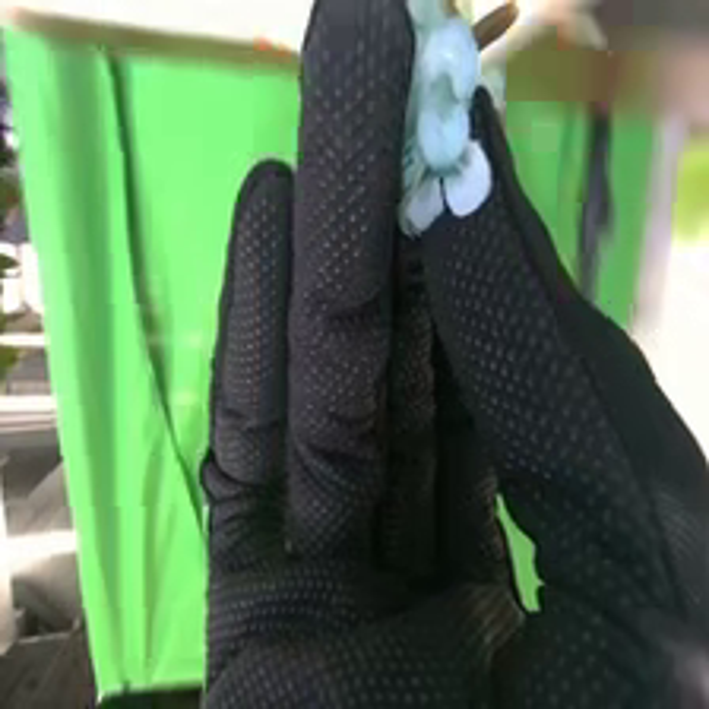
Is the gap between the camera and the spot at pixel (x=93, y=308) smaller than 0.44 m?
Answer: nope
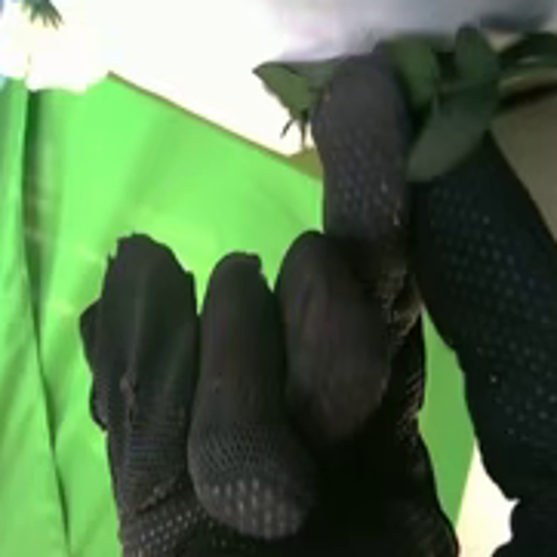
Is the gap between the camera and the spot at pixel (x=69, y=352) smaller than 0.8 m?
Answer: nope
